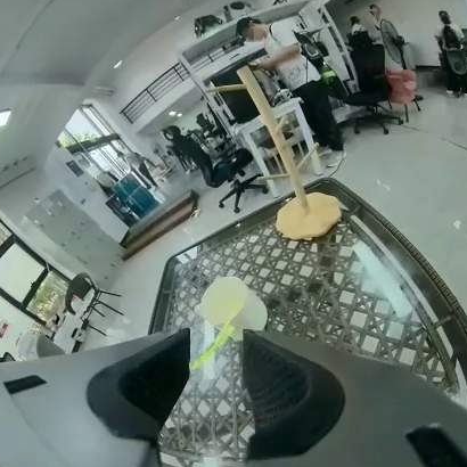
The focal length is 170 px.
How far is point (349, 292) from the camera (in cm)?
23.6
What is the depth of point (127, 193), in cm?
341.4
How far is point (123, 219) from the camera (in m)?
3.810
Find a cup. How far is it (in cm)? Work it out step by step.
Location: (227, 297)
Opposite edges: (221, 327), (248, 289)
Apparent span = √((248 - 221)² + (327 - 289)²) = 47 px
True span ≈ 6.6 cm
Distance = focal length · true span / apparent span = 170 · 6.6 / 47 = 23.9 cm
